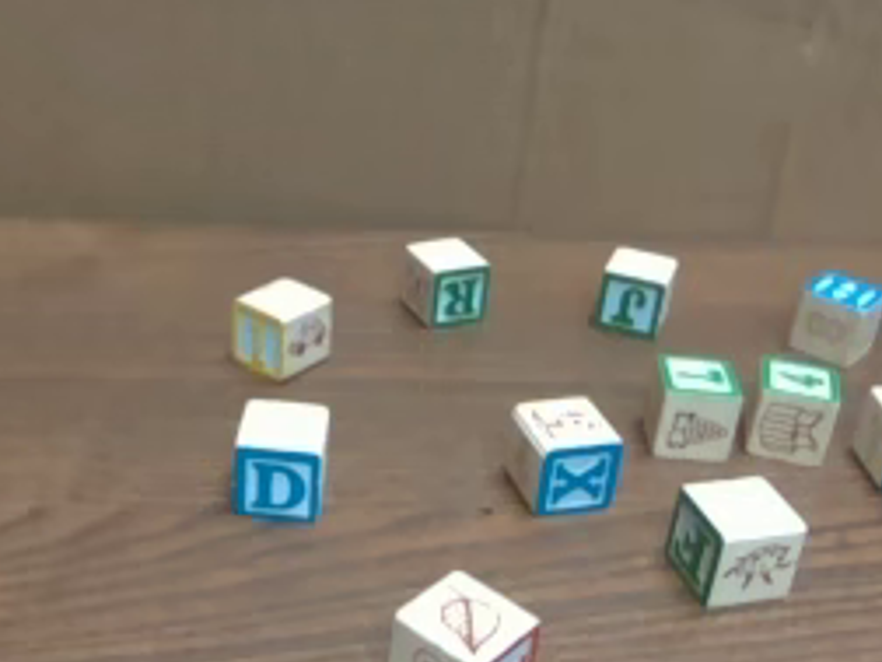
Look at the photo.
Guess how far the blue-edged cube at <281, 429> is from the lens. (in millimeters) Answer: 395 millimeters
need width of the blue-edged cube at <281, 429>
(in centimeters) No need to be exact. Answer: 3 centimeters
